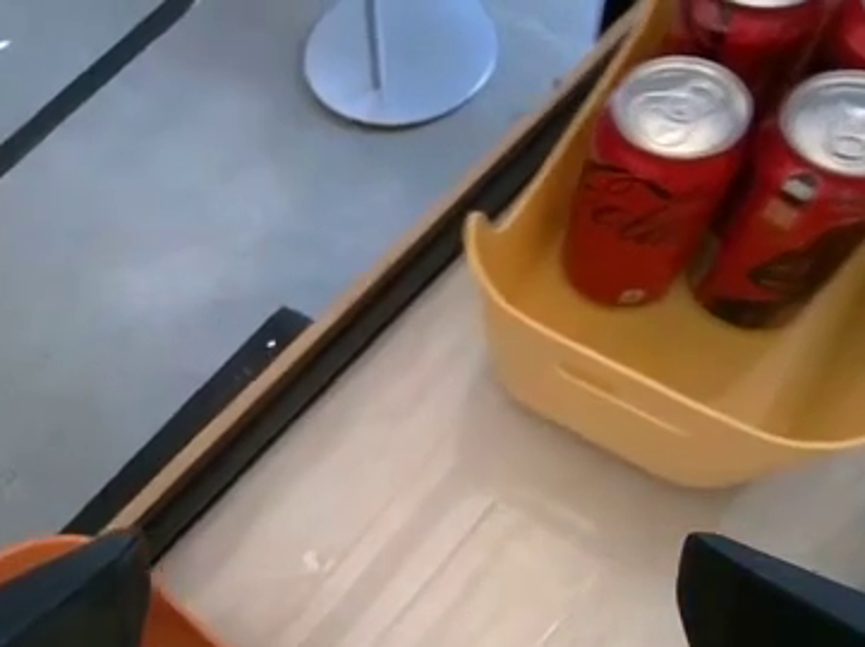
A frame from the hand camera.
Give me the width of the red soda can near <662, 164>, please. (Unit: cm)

~6.0 centimetres.

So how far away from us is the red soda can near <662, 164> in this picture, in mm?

~328 millimetres.

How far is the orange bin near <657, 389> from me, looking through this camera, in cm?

~29.3 centimetres.

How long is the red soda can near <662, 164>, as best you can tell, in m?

~0.127 metres.

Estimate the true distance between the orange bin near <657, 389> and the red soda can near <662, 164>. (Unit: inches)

~4.2 inches.

